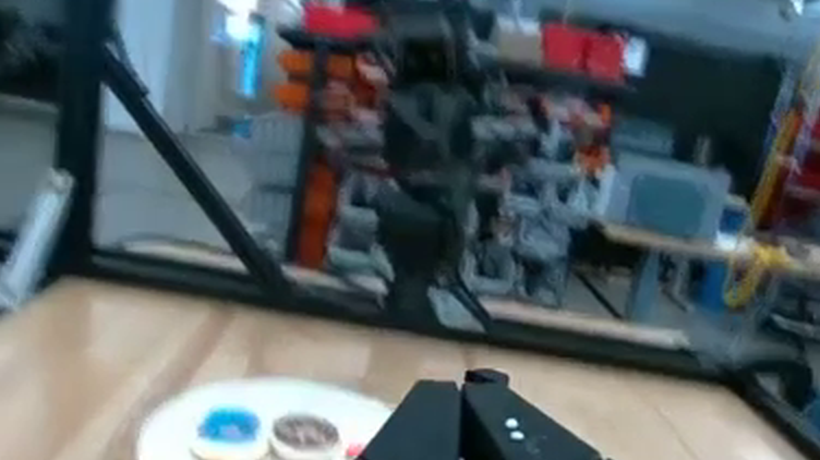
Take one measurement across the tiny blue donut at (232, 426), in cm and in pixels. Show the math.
Physical span ≈ 3.9 cm
Opposite edges: (199, 426), (260, 426)
Span in pixels = 260 − 199 = 61 px
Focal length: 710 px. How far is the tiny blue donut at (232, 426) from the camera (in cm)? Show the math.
Depth = focal length × physical span ÷ span in pixels = 710 × 3.9 ÷ 61 = 45.4 cm
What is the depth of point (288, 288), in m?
0.730
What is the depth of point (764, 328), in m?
3.488
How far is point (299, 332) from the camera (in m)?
0.690
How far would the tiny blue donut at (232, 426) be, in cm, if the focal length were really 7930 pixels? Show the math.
Depth = focal length × physical span ÷ span in pixels = 7930 × 3.9 ÷ 61 = 507.0 cm
